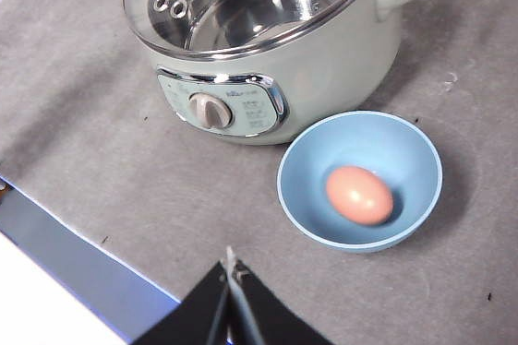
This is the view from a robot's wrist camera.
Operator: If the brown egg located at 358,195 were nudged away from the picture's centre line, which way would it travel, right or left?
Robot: right
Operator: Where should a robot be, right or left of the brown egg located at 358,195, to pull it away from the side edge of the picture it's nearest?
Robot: left
